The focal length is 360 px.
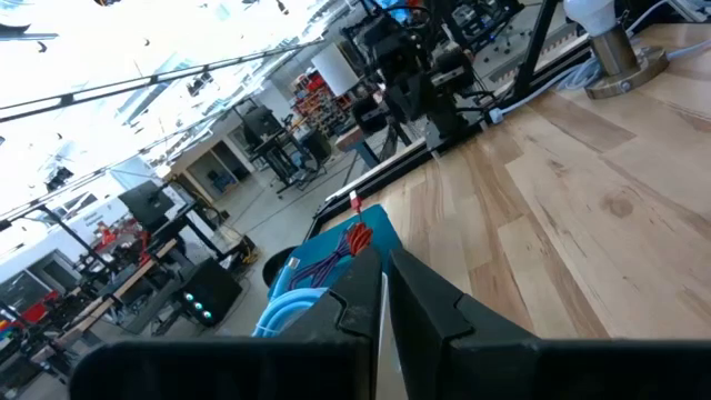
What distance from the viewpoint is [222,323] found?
11.311 ft

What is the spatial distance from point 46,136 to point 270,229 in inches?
104.98

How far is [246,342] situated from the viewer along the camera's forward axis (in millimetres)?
35

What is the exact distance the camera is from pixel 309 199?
5.059 metres

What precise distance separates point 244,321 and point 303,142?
3206mm

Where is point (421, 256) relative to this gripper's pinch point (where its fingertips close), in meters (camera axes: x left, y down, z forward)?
(-0.076, 0.052, 0.375)

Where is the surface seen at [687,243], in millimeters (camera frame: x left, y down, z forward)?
(-246, 30, 265)

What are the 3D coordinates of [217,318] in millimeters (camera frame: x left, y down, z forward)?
(1357, 1107, 3454)

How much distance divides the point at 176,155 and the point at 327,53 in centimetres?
362.6

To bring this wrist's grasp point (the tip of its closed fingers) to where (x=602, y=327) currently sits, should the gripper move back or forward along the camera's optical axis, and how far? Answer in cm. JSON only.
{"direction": "forward", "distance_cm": 14.7}

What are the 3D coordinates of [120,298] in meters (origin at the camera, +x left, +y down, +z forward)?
(2.074, 0.828, 3.112)

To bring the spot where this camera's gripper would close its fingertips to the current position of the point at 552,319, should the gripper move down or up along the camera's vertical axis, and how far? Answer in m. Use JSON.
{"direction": "down", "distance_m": 0.074}

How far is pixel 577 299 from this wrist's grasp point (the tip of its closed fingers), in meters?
0.250

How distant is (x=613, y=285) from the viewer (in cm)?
27.6

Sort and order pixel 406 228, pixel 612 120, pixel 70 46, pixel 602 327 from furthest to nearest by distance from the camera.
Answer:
pixel 70 46 → pixel 406 228 → pixel 612 120 → pixel 602 327

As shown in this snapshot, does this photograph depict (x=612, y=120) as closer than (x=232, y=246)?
Yes

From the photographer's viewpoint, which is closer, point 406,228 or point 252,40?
point 406,228

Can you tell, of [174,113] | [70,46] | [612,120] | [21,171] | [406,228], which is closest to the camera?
[612,120]

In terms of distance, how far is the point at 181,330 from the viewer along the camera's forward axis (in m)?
3.444

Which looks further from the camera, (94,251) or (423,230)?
(94,251)

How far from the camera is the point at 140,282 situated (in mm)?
3316

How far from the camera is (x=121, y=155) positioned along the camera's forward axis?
171.41 inches

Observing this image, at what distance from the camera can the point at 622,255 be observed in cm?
29.1

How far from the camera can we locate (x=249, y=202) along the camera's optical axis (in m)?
5.343

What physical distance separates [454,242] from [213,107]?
5330 mm

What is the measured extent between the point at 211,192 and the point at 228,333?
8.195 feet

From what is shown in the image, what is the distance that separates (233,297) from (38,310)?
1648mm
